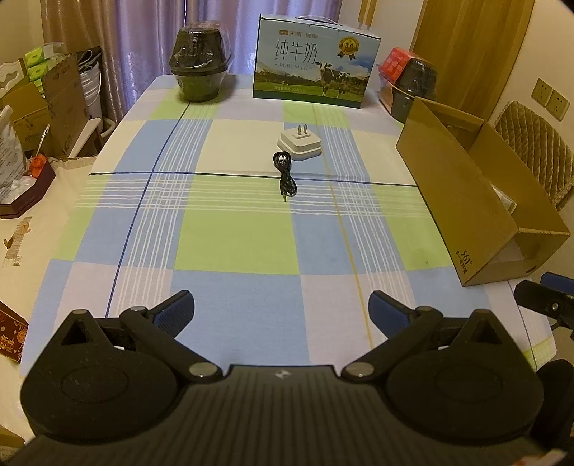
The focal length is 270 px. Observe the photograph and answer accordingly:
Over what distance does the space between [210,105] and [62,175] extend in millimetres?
668

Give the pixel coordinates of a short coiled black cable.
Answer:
(285,175)

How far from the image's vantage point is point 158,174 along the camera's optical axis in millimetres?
382

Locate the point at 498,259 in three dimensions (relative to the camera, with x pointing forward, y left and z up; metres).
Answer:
(0.262, -0.280, -0.041)

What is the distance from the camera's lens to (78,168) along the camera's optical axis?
2.441 feet

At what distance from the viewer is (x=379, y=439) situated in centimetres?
3.7

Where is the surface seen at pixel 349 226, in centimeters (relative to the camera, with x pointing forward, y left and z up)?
(36.5, -9.4, 0.3)

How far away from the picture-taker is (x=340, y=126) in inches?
21.18

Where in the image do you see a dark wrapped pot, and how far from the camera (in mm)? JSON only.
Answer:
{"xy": [199, 70], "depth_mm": 458}

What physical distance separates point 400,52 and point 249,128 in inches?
17.51

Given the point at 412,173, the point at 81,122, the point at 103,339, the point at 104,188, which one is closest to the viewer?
the point at 103,339

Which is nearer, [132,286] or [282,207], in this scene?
[132,286]

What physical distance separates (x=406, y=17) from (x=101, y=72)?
1.528 metres

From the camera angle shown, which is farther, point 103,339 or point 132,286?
point 132,286

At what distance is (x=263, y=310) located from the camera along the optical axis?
27.2 cm

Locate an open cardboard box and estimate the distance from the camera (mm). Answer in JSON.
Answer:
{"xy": [466, 215], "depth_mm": 311}

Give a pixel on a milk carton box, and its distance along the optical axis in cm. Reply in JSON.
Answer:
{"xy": [316, 68], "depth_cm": 52.2}

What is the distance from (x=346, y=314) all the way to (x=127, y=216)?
30.7 centimetres

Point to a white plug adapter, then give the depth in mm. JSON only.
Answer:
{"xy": [300, 144], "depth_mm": 425}

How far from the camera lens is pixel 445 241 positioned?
0.363 meters

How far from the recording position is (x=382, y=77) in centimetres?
61.1

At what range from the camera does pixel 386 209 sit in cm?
39.6
